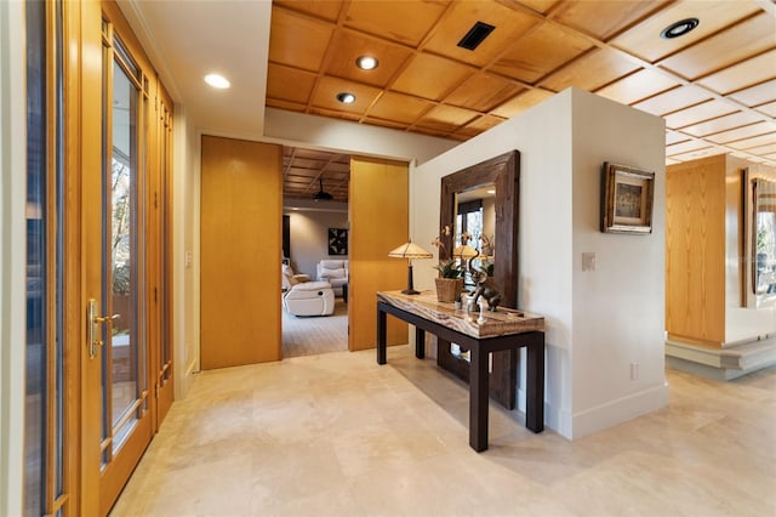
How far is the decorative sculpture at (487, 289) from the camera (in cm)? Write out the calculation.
Edges: (474, 267), (474, 306)
Physical size: about 28.8 cm
Size in pixels = 306 - 267 = 39 px
Focal length: about 320 px
Depth = focal length * physical size / size in pixels = 320 * 28.8 / 39 = 236.3 cm
